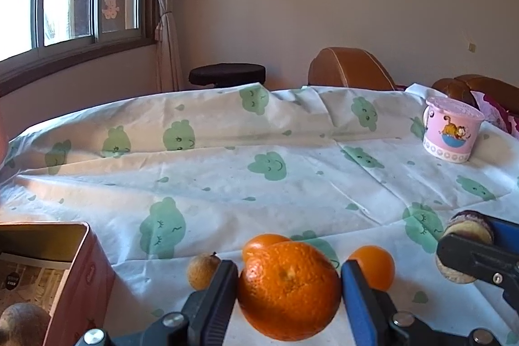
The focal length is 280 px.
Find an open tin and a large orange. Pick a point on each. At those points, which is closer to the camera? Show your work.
Open tin: pixel (91, 272), depth ≈ 14.1 cm
Large orange: pixel (290, 295), depth ≈ 10.2 cm
Compare the depths: 10.2 < 14.1
Closer to the camera: large orange
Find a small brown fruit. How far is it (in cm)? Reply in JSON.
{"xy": [200, 272], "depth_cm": 16.6}
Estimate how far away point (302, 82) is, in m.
2.366
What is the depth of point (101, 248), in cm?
16.1
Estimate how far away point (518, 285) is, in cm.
8.3
